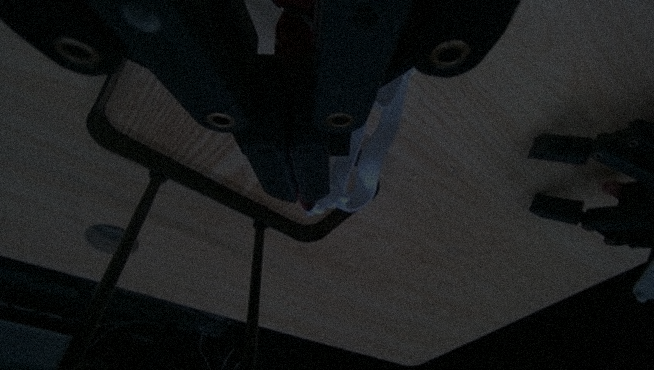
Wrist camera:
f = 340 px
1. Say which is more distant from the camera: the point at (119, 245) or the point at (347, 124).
point at (119, 245)
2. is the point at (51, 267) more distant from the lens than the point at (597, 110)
Yep
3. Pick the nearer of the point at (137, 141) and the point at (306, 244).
point at (137, 141)
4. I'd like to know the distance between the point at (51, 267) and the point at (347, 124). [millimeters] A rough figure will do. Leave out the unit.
431
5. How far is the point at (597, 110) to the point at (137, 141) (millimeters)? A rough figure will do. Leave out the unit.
361
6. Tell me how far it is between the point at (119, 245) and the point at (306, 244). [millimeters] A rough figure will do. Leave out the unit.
195
